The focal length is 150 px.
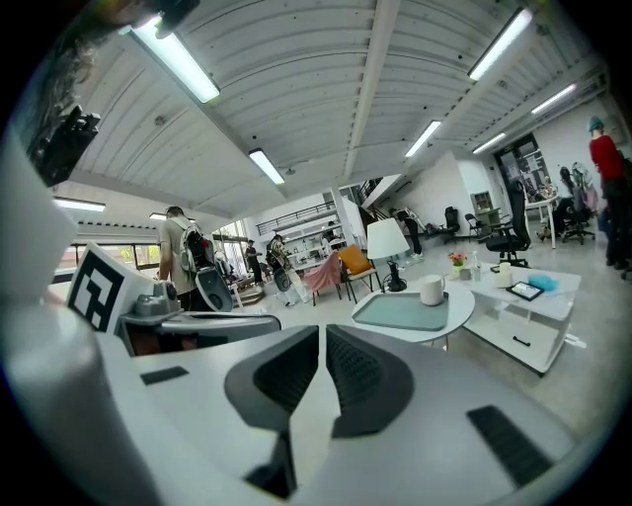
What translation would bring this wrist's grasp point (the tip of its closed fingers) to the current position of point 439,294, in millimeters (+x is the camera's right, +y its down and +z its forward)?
(426, 94, 325)

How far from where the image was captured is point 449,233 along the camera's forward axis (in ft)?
12.674

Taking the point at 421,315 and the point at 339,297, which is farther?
the point at 339,297

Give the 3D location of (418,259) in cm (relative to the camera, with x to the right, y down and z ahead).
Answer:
(252.0, 19.2, 344.9)

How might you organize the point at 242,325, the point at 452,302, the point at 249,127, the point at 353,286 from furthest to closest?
1. the point at 353,286
2. the point at 249,127
3. the point at 452,302
4. the point at 242,325

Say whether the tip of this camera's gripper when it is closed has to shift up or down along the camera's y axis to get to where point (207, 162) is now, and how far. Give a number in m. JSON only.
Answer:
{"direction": "up", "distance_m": 1.540}

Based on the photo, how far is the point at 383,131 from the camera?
2384 mm

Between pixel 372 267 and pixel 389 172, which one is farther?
pixel 389 172

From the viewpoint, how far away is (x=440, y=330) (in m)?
0.319

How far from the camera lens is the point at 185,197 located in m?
2.492

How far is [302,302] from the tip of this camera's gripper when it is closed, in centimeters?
304.3

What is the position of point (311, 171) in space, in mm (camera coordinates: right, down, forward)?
(-215, -1981, 3411)

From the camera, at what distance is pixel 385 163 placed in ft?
12.412

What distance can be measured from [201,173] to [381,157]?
412.4 centimetres

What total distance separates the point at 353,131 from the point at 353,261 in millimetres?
2339

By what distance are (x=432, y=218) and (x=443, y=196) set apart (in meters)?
0.979

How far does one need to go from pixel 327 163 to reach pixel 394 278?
10.998 feet

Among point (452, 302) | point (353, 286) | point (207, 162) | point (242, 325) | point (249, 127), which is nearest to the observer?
point (242, 325)

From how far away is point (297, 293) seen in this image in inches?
116.85

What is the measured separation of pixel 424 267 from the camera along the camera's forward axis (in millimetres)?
2780

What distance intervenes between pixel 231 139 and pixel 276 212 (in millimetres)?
3307

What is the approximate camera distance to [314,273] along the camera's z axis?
2569 millimetres

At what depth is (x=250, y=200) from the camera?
3.899m

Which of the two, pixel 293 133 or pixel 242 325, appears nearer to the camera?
pixel 242 325

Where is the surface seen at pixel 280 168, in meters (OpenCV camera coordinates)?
(-0.822, -1.746, 2.835)

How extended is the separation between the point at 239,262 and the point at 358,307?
582.0 centimetres

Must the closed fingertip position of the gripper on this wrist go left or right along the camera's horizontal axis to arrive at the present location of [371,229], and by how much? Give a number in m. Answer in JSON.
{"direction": "right", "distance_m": 0.258}
